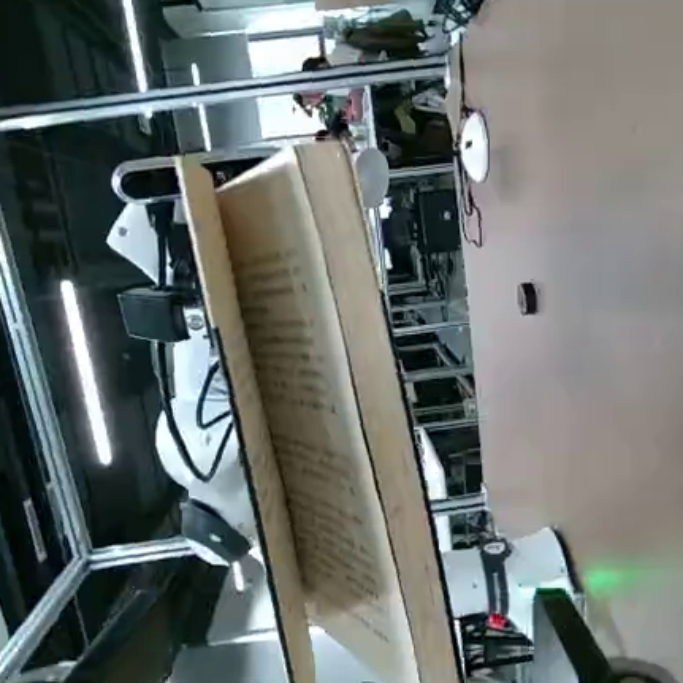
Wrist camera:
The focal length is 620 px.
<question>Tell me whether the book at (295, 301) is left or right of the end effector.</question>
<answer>Left</answer>
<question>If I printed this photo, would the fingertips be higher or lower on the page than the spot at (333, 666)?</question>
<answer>Higher</answer>
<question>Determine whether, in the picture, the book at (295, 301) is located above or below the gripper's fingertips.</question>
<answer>Above</answer>
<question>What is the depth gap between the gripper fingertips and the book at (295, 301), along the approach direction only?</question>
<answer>About 5.9 centimetres</answer>
